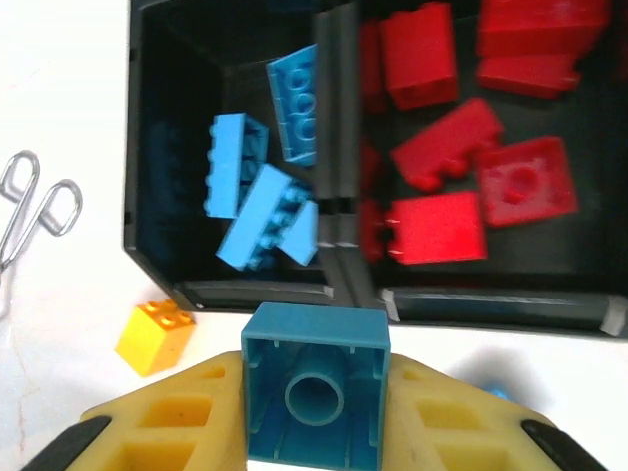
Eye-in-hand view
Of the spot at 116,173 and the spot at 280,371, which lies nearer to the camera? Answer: spot at 280,371
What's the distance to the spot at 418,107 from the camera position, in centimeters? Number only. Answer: 22.7
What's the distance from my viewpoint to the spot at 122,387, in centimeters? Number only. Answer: 31.0
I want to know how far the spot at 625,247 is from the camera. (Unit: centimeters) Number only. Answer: 16.7
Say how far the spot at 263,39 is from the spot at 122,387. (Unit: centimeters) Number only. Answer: 28.0
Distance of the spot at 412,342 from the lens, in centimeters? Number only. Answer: 22.6
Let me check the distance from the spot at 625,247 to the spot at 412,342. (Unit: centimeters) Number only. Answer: 11.2
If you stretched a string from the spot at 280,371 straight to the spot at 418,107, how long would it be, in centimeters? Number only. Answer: 18.7
